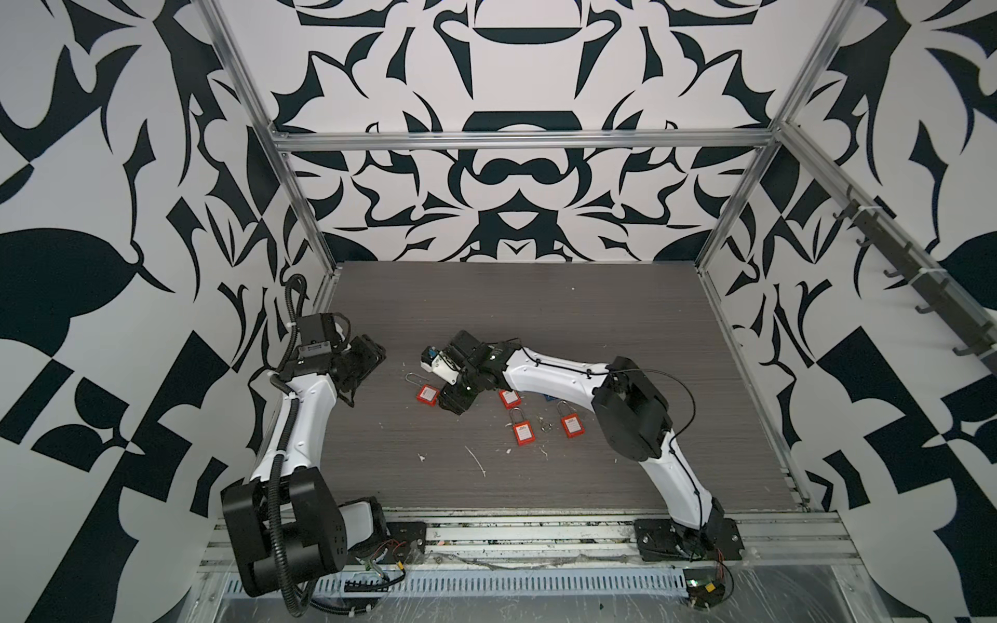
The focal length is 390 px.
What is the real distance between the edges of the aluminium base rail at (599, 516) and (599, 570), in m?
0.090
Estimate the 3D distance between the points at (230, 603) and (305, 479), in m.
0.524
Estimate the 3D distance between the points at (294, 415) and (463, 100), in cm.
75.3
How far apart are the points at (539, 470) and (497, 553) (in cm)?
18.0
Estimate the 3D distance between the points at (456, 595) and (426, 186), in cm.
93.2
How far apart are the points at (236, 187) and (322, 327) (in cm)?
45.2
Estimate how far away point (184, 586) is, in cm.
71.1
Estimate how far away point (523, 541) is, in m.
0.764
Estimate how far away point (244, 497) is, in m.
0.405
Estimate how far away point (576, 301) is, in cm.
118.5
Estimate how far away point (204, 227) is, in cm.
76.1
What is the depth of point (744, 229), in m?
1.092
